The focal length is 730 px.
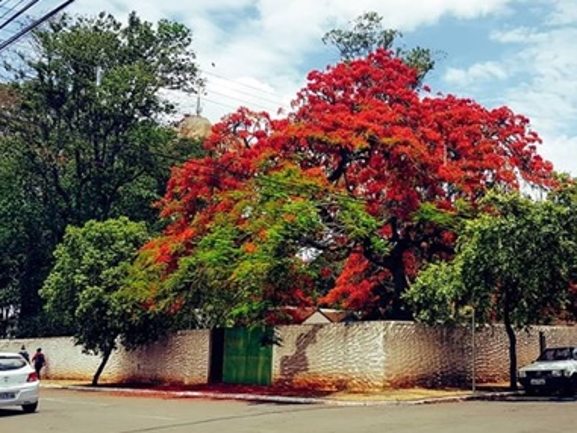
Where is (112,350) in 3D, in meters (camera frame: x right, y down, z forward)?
(-7.52, 5.76, 31.69)

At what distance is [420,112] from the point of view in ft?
84.0

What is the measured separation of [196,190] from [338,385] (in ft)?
28.0

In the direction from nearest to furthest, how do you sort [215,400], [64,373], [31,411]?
[31,411], [215,400], [64,373]

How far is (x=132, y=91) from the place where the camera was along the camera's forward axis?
41.1 m

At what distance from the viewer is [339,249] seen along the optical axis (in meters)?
25.9

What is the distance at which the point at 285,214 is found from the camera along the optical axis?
22.6 m

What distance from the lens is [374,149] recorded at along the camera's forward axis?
984 inches

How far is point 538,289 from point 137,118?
2707cm

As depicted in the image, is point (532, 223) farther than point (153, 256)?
No

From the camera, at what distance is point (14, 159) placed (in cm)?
4208

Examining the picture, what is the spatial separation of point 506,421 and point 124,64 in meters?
33.3

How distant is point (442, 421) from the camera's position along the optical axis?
15.1 metres

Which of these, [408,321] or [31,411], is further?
[408,321]

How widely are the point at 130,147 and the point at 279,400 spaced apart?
2470 centimetres

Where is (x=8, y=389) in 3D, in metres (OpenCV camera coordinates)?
(-6.84, 4.25, 18.14)

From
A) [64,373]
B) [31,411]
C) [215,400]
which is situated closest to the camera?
[31,411]

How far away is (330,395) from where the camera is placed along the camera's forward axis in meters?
22.2

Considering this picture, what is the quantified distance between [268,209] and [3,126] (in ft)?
84.0

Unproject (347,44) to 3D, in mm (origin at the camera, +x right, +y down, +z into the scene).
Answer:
(3559, -10283, 44266)

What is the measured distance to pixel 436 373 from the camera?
81.2 ft

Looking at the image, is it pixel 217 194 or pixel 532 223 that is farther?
pixel 217 194

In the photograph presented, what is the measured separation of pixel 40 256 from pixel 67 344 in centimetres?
841
